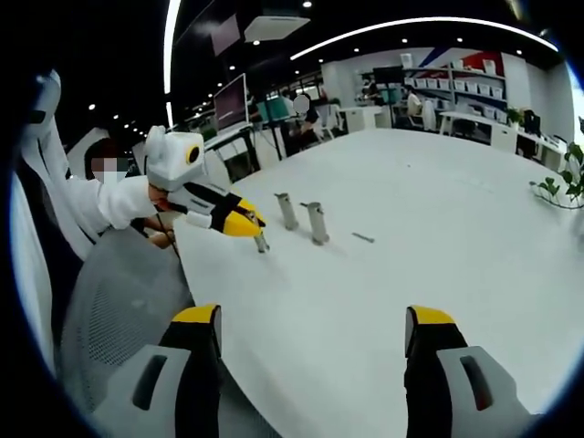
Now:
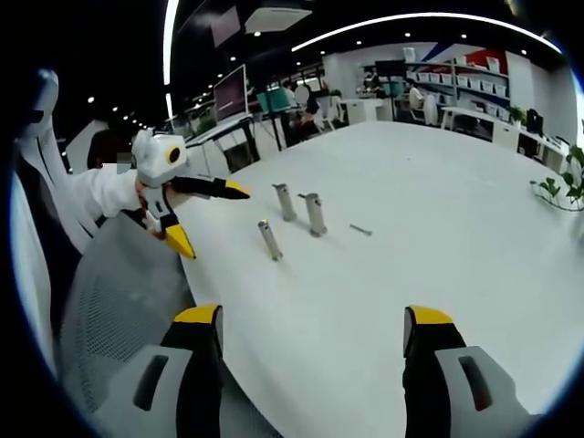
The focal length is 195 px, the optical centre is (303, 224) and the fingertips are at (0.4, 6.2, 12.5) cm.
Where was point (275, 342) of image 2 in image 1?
[278, 348]
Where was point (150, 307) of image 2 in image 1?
[152, 315]
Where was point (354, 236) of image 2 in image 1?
[356, 243]
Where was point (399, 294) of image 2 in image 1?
[398, 297]
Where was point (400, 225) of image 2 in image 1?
[400, 232]
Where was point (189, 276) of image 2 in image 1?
[191, 285]
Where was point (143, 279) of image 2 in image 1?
[145, 287]
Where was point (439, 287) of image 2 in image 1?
[439, 291]
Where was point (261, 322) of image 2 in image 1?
[264, 328]
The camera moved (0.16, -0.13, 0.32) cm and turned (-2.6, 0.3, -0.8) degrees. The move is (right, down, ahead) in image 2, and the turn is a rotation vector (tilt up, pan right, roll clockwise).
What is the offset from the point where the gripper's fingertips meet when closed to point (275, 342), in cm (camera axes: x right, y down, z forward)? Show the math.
Match in image 1: (278, 348)
Lens distortion: too large to triangulate
Estimated depth: about 17.6 cm
Right of the camera: about -3.0 cm
Down from the camera: about 12.5 cm
From the fingertips = (right, down, depth) - fingertips = (-3.0, 12.5, 17.6) - (0.4, 6.2, 12.5) = (-3.4, 6.3, 5.1) cm
Would the fingertips close on that exact spot? no
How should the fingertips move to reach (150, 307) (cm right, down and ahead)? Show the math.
Match in image 1: (152, 315)
Lens distortion: too large to triangulate
Estimated depth: about 18.0 cm
Right of the camera: about -20.5 cm
Down from the camera: about 11.2 cm
From the fingertips = (right, down, depth) - fingertips = (-20.5, 11.2, 18.0) - (0.4, 6.2, 12.5) = (-20.9, 5.0, 5.5) cm
Would the fingertips close on that exact spot? no
